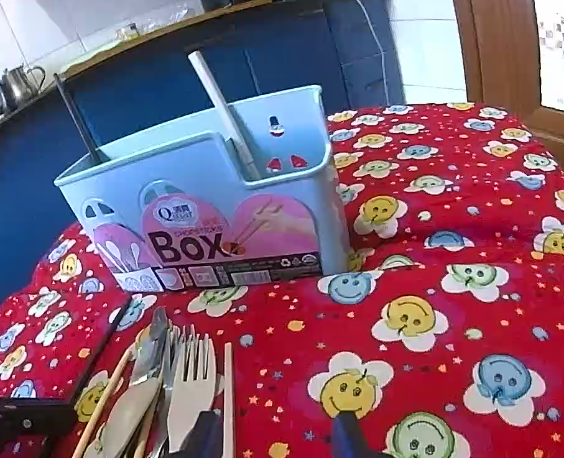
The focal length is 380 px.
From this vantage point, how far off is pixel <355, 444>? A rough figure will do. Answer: 9 centimetres
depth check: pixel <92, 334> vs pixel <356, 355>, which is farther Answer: Pixel <92, 334>
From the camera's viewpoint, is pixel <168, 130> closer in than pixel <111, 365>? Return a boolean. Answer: False
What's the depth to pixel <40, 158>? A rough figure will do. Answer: 67 centimetres
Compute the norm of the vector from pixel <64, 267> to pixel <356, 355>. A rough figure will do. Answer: 35 centimetres
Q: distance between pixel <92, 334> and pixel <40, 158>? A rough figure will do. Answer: 60 centimetres
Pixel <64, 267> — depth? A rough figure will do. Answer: 38 centimetres
